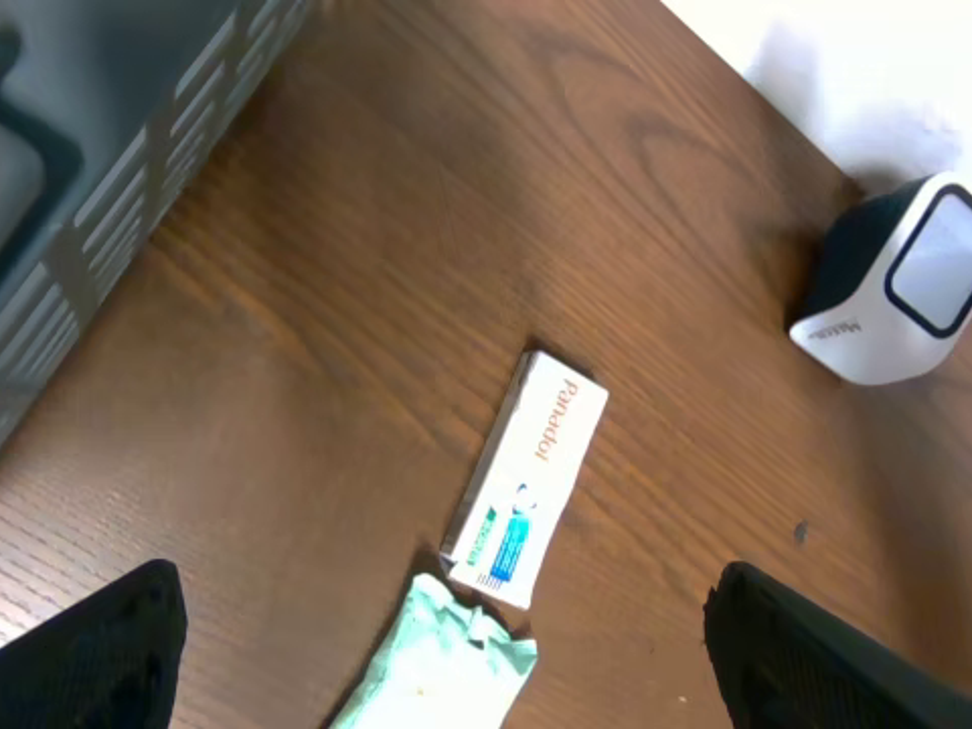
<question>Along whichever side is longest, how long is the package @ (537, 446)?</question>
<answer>Around 128 millimetres.</answer>
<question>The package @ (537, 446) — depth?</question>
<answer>Around 356 millimetres.</answer>
